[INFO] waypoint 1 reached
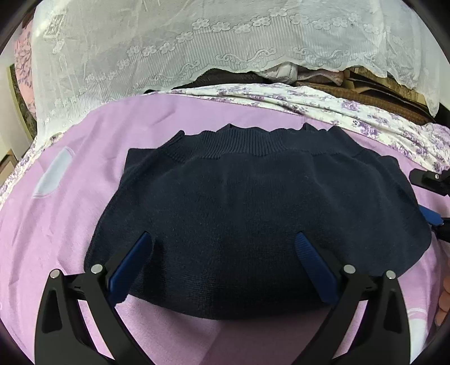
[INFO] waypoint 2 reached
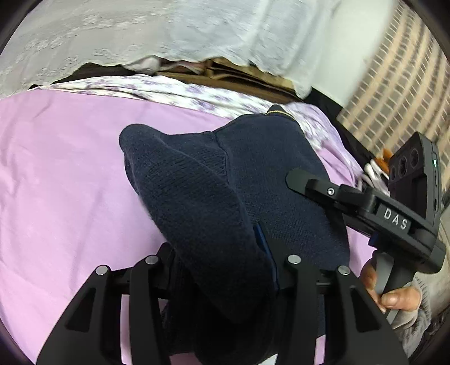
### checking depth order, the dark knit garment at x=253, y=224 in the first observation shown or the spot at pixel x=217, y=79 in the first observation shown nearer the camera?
It looks like the dark knit garment at x=253, y=224 in the first observation shown is nearer.

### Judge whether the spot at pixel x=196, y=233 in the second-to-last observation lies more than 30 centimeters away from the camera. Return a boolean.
False

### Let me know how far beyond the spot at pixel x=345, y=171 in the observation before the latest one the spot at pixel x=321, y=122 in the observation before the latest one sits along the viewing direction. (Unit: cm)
8.4 centimeters behind.

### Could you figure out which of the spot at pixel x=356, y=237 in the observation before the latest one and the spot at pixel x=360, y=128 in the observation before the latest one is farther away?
The spot at pixel x=360, y=128 in the observation before the latest one is the more distant one.

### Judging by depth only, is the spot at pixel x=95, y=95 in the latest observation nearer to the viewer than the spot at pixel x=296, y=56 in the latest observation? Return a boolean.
True

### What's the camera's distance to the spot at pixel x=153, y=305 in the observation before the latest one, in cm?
The depth is 9.5 centimeters.

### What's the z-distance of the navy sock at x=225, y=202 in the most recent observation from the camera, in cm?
That's 9.2 centimeters.

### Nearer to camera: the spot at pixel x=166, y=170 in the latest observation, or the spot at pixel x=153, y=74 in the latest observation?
Looks like the spot at pixel x=166, y=170 in the latest observation.

